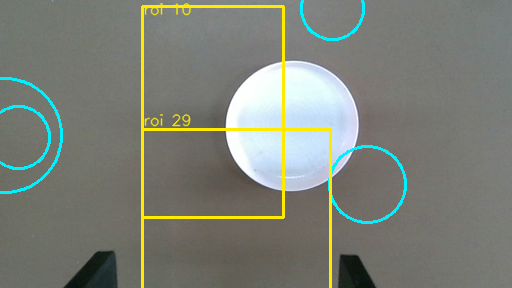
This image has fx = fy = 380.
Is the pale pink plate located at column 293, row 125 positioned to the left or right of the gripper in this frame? right
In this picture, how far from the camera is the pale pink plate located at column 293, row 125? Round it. 54 centimeters
